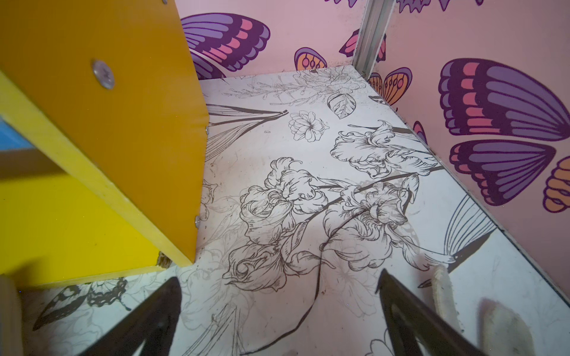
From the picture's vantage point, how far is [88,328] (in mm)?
146

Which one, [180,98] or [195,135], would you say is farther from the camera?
[195,135]

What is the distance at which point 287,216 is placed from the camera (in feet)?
0.655

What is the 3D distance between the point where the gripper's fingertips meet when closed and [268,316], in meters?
0.076

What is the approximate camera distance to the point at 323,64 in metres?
0.428

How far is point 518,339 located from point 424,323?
0.455ft

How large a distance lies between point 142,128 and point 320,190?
0.167m

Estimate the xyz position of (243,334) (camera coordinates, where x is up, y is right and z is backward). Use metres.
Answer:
(-0.108, -0.026, -0.144)

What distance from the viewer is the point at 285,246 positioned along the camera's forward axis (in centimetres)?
18.2

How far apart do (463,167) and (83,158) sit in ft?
1.252

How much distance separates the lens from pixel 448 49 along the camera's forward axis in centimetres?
26.9

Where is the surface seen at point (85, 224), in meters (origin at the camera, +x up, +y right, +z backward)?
(-0.044, -0.177, -0.184)

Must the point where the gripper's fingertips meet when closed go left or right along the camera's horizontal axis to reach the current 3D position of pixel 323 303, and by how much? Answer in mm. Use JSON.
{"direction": "right", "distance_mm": 35}

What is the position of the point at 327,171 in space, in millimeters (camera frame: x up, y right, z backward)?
(2, 55, -235)

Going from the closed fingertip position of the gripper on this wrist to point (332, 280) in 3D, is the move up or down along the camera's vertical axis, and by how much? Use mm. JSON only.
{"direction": "down", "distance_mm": 32}

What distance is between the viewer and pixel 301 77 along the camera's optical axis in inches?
14.57

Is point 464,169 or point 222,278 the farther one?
point 464,169

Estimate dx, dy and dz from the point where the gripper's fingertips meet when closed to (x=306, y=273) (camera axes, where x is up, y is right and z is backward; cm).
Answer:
(-2.9, 2.3, -7.4)

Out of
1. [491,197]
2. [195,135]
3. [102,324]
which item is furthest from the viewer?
[491,197]

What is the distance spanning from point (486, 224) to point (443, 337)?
203mm

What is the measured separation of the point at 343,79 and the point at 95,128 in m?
0.370

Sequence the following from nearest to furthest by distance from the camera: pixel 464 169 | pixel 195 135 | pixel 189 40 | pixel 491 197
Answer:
pixel 195 135 < pixel 491 197 < pixel 464 169 < pixel 189 40

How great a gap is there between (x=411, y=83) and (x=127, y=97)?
1.291 ft

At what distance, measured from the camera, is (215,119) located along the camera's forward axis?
0.292 m

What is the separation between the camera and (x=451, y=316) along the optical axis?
138 mm

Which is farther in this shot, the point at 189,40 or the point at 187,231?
the point at 189,40

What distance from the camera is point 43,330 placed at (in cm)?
14.6
